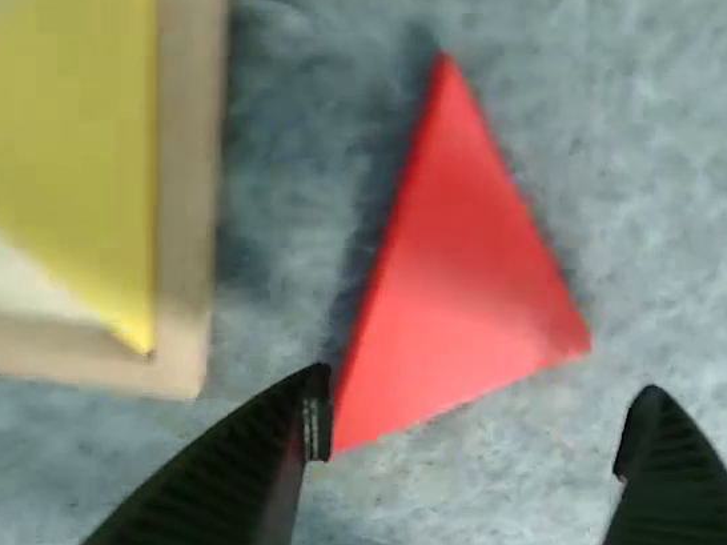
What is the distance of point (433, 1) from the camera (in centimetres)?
9.8

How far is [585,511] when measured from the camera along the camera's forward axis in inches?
6.39

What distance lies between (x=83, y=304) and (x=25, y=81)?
0.164ft

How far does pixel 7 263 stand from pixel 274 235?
0.182 feet

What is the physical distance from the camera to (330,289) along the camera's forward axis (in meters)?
0.129

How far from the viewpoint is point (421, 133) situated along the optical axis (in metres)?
0.107

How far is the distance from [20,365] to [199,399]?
39 millimetres

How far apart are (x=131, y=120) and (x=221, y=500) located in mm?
62

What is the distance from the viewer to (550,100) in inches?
4.18

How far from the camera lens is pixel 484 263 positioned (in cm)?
11.9

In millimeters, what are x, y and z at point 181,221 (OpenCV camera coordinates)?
(-33, -9, 111)

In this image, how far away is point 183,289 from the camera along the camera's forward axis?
0.119 m

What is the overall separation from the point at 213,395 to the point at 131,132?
0.226ft

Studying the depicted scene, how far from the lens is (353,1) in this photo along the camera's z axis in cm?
9.9

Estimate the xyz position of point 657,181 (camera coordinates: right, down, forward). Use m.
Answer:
(0.056, -0.017, 0.114)

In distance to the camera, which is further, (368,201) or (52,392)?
(52,392)

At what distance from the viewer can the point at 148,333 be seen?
0.125m

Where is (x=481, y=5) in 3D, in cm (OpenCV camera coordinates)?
(1.9, -4.4, 9.8)

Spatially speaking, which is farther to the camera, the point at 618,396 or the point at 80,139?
the point at 618,396

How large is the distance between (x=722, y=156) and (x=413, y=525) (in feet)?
0.403

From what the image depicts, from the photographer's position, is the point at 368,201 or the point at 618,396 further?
the point at 618,396
